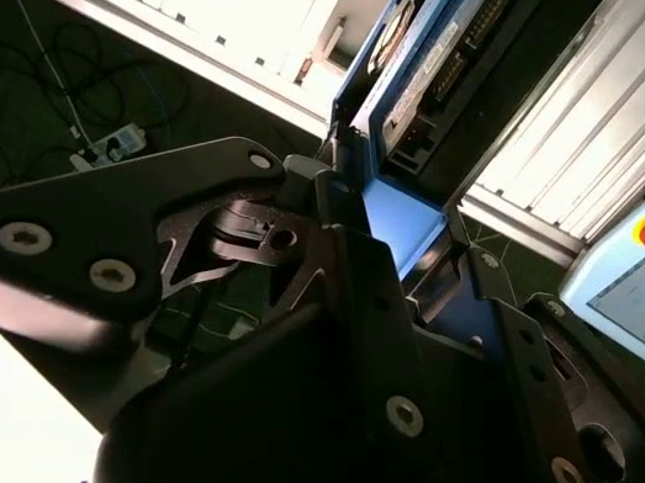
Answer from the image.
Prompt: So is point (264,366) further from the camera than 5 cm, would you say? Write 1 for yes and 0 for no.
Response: 1

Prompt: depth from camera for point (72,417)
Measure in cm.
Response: 6.5

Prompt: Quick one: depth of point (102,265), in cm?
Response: 7.1

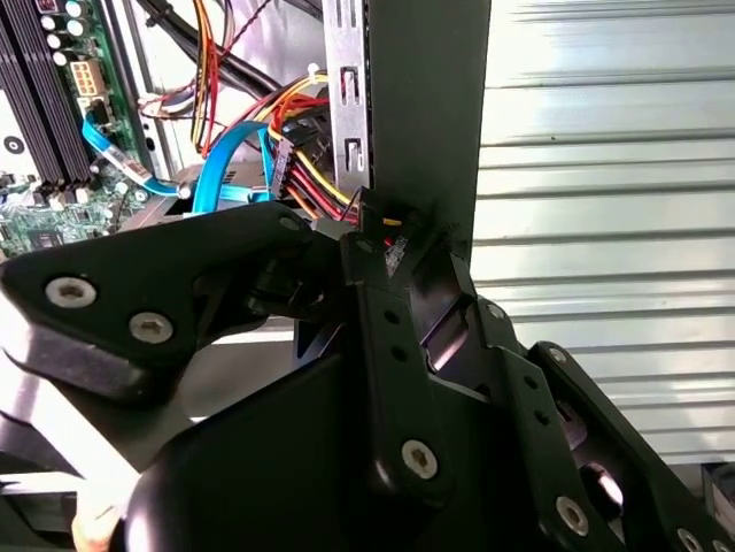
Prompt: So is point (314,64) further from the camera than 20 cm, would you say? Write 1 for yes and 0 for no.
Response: 1

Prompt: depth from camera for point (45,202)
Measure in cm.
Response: 31.3

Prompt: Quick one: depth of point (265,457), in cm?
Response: 6.3

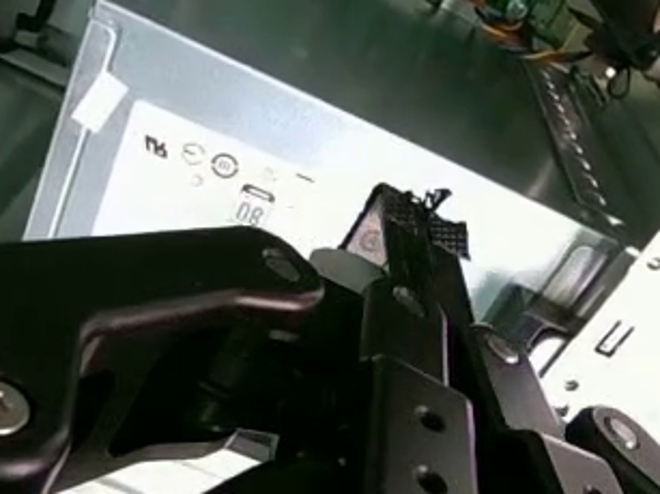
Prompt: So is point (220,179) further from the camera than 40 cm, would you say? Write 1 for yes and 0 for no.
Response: 0

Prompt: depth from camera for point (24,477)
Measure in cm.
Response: 6.8

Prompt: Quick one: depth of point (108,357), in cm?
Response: 9.2

